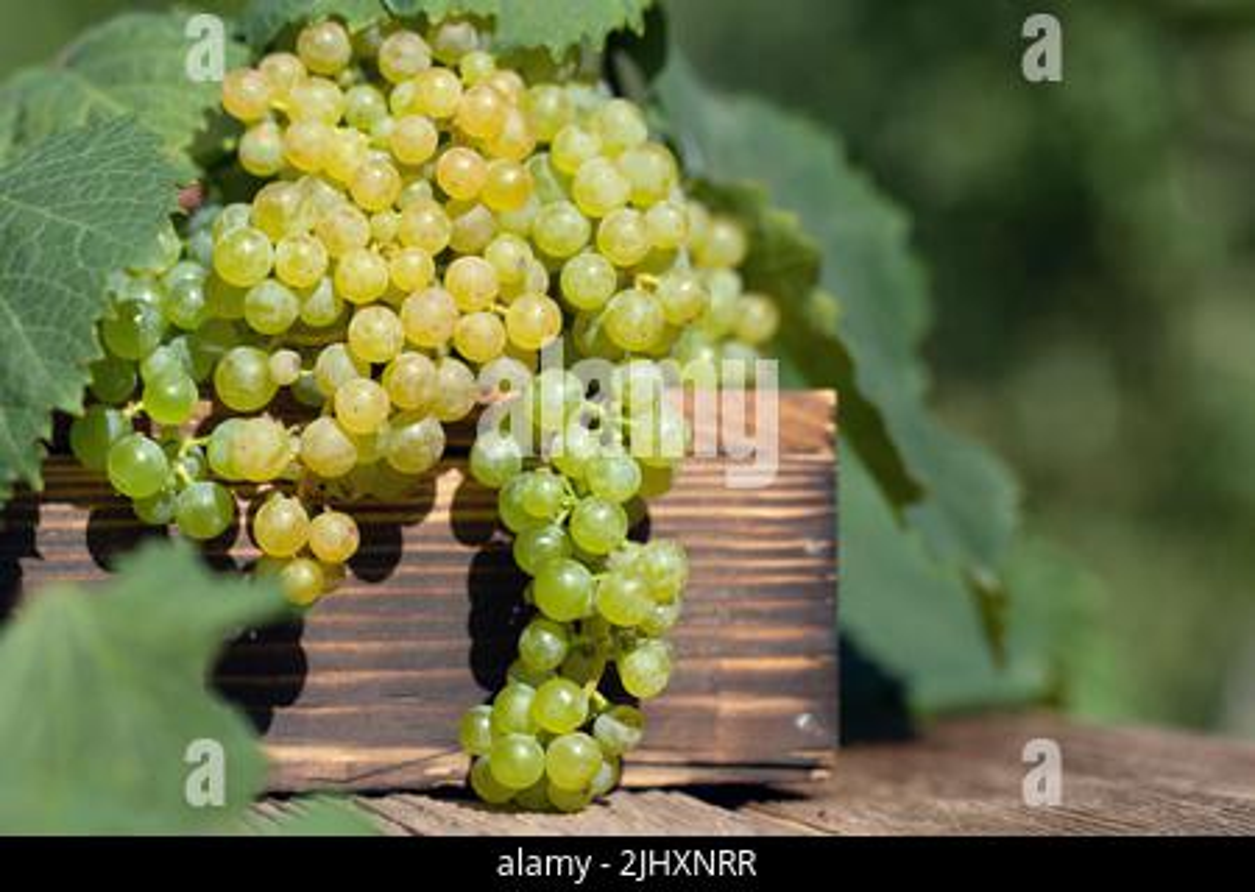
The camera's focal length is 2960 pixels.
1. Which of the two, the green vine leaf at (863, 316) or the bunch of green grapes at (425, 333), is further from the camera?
The green vine leaf, I'd say.
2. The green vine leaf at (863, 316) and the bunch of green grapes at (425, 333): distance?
About 26.2 centimeters.
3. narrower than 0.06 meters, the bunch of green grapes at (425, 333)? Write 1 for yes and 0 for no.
0
